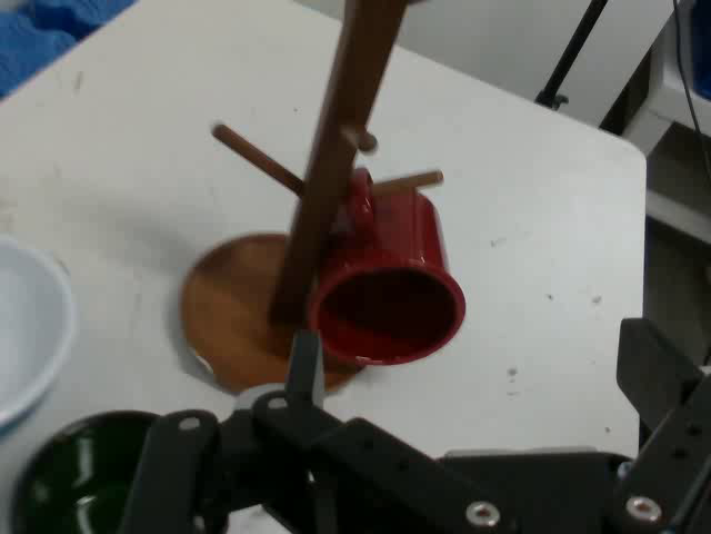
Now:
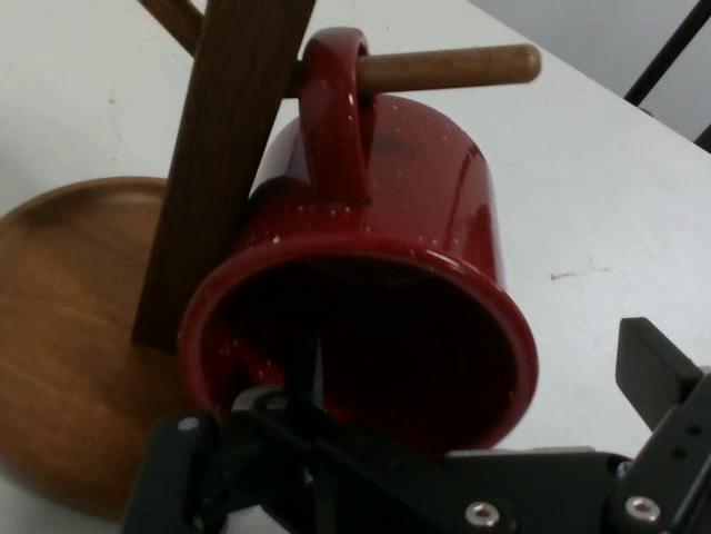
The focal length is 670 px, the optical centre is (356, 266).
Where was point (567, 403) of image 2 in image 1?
[505, 321]
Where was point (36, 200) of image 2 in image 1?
[202, 257]
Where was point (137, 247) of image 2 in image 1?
[255, 273]
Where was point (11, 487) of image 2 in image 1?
[228, 398]
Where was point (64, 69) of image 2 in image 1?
[179, 172]
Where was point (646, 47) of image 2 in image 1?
[562, 39]
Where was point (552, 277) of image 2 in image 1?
[491, 247]
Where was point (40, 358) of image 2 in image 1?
[228, 336]
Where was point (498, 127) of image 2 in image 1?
[446, 149]
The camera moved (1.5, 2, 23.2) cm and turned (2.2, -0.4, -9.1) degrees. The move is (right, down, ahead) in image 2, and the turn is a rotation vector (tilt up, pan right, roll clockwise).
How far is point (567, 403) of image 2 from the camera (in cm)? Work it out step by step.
In image 1: (505, 321)
Lens distortion: small
With the camera's turn undone = (505, 321) rotated by (-2.2, 0.4, 9.1) degrees = (498, 370)
Disparity in x = 498 - 567 = -69 px
Pixels from centre = 498 - 356 = 142 px
Depth = (focal length * move right - pixels from centre * move ahead) / disparity = (670 * 1.5 - 142 * 23.2) / (-69) = (1005 - 3294.4) / (-69) = -2289.4 / (-69) = 33.2 cm
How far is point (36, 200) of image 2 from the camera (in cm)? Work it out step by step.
In image 1: (202, 257)
Lens distortion: small
With the camera's turn undone = (202, 257) rotated by (-2.2, 0.4, 9.1) degrees = (208, 259)
Disparity in x = 208 - 36 = 172 px
Pixels from centre = 208 - 356 = -148 px
Depth = (focal length * move right - pixels from centre * move ahead) / disparity = (670 * 1.5 - (-148) * 23.2) / 172 = (1005 - (-3433.6)) / 172 = 4438.6 / 172 = 25.8 cm
